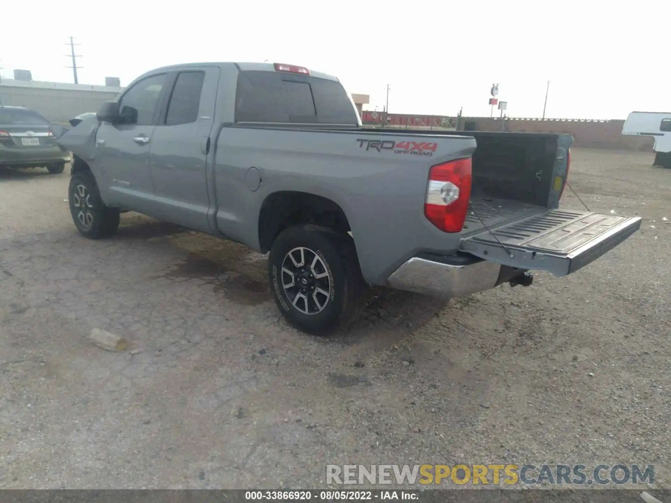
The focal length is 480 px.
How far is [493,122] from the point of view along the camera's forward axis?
35031 millimetres

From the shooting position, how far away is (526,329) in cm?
400

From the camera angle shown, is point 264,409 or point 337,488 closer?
point 337,488

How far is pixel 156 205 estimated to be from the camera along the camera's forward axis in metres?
4.89

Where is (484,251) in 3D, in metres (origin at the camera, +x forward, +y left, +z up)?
(2.85, -0.88, 0.00)

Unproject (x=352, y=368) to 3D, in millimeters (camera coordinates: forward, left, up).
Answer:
(3350, -120, -808)

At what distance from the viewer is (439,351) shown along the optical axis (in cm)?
361

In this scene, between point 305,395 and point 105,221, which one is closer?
point 305,395

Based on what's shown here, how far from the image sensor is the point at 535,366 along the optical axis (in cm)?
344

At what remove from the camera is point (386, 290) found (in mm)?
4711

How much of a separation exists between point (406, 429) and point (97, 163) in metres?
4.66

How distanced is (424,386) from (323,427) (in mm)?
775

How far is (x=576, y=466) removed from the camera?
2.51 meters

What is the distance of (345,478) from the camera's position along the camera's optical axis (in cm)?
241

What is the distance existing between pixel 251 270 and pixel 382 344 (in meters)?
2.09

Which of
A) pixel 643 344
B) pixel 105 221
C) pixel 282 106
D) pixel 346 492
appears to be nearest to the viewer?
pixel 346 492

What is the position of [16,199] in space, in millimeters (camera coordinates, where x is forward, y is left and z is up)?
(8422, 5537, 896)

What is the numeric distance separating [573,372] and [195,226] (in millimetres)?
3352

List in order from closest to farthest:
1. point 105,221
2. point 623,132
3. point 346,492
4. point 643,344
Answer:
1. point 346,492
2. point 643,344
3. point 105,221
4. point 623,132

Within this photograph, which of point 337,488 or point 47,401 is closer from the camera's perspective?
point 337,488

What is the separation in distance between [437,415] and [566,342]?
5.01 ft

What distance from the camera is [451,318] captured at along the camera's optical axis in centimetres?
418

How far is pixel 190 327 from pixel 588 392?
2.90 metres
